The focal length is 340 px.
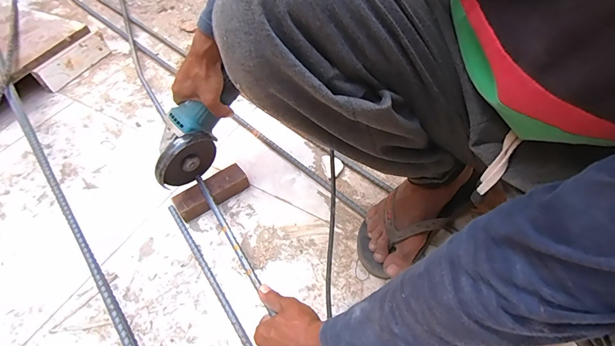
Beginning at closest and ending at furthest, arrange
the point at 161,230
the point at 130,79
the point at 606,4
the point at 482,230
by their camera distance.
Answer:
1. the point at 606,4
2. the point at 482,230
3. the point at 161,230
4. the point at 130,79

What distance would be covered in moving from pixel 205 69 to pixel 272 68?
272mm

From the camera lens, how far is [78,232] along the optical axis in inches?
19.75

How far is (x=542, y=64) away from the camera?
20.7 cm

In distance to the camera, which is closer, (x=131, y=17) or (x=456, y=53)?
(x=456, y=53)

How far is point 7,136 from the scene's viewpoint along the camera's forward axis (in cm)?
75.3

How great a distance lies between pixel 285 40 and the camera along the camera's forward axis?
9.45 inches

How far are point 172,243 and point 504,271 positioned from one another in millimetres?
498

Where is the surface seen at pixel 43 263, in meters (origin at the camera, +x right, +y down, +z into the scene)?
(-0.429, 0.147, 0.558)

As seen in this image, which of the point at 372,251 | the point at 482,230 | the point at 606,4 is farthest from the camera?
the point at 372,251

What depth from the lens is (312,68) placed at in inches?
10.02

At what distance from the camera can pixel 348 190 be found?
61.4cm

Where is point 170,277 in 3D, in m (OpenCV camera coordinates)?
(-0.211, 0.162, 0.529)

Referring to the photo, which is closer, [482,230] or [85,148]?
[482,230]

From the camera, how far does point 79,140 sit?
2.388 feet

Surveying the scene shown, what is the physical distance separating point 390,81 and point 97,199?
1.922 ft

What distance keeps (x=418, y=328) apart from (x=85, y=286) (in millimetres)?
511

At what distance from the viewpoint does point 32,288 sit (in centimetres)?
53.4

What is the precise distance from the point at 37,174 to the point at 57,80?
0.291 m

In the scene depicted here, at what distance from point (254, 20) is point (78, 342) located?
0.508 metres

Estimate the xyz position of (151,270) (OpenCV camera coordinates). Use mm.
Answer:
(-245, 153, 538)

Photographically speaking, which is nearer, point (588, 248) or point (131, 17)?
point (588, 248)

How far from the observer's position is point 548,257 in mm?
179
